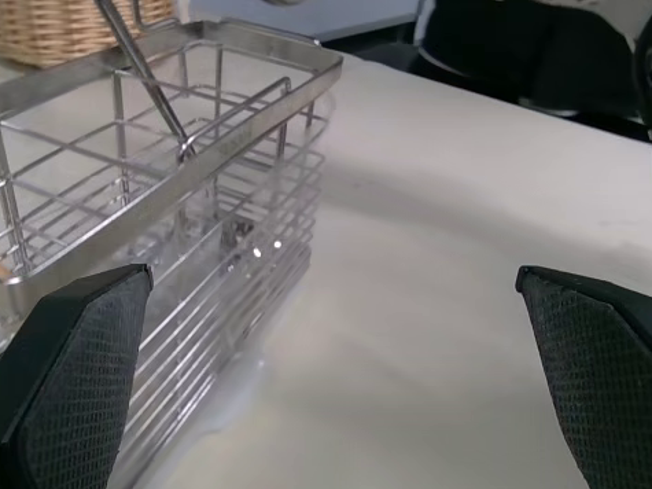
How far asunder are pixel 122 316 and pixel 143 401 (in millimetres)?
117

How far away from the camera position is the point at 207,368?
233 millimetres

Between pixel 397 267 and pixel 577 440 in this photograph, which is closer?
pixel 577 440

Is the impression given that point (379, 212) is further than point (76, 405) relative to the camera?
Yes

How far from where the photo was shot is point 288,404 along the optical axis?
0.835 ft

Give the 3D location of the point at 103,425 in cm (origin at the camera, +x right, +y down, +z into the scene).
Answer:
(-3.2, 2.6, 7.5)

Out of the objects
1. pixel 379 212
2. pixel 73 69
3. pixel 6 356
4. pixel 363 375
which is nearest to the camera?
pixel 6 356

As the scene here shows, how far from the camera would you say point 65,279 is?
0.114m

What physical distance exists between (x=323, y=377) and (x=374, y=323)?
5.3cm

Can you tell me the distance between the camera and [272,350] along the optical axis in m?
0.281

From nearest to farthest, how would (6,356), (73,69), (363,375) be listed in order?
1. (6,356)
2. (73,69)
3. (363,375)

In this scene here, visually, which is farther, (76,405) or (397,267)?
(397,267)

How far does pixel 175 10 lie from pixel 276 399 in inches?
20.34

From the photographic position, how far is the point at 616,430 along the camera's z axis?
0.247 ft

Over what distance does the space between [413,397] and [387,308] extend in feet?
0.214

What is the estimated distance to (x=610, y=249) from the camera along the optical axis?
1.395 feet

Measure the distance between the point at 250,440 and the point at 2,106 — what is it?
16.4 centimetres

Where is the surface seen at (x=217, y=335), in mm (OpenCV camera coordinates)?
(-47, 40, 232)

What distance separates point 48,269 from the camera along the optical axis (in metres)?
0.109

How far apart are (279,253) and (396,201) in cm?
17.3

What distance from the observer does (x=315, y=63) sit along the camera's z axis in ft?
0.850

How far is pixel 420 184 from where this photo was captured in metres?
0.460

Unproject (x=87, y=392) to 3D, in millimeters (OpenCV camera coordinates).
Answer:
(-32, 20, 69)
